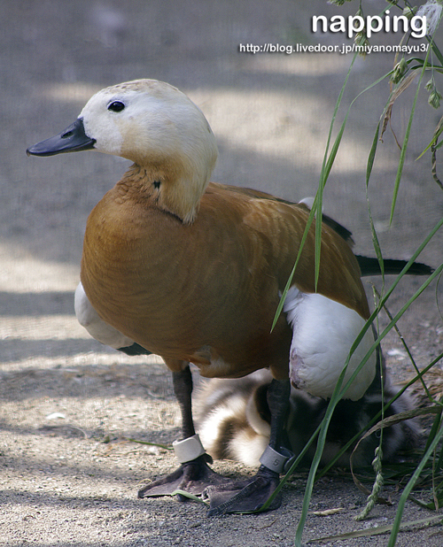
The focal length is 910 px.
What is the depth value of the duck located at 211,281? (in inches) 24.1 inches.
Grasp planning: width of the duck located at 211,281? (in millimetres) Probably around 172 millimetres.
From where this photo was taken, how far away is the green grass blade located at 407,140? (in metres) I'd estimate 0.509 metres.
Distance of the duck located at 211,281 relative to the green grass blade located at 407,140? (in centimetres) 17.1 centimetres
